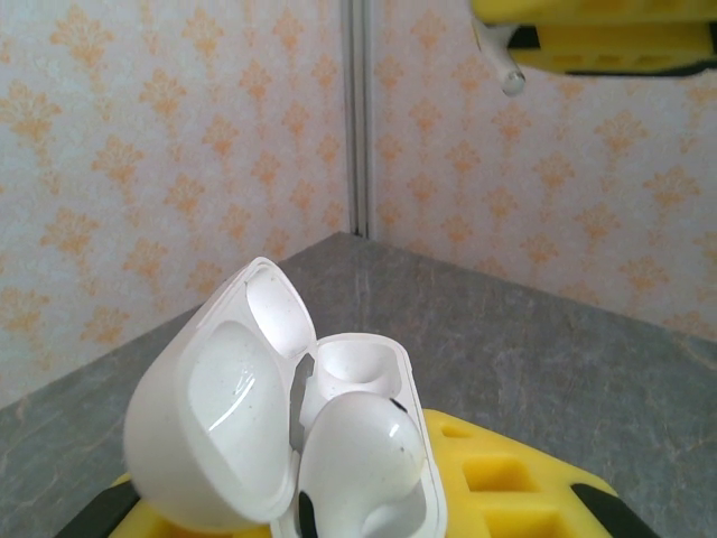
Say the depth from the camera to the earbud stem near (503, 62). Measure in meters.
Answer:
That's 0.111 m.
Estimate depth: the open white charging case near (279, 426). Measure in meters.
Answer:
About 0.063 m from the camera.
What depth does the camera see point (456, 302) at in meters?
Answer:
The depth is 0.621 m.
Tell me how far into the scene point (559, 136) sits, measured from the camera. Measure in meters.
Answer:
0.602 m from the camera.
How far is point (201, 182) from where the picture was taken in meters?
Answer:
Looks like 0.588 m.
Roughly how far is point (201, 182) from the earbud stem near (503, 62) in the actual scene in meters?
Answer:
~0.539 m
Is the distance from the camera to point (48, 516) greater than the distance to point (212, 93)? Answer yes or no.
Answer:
No
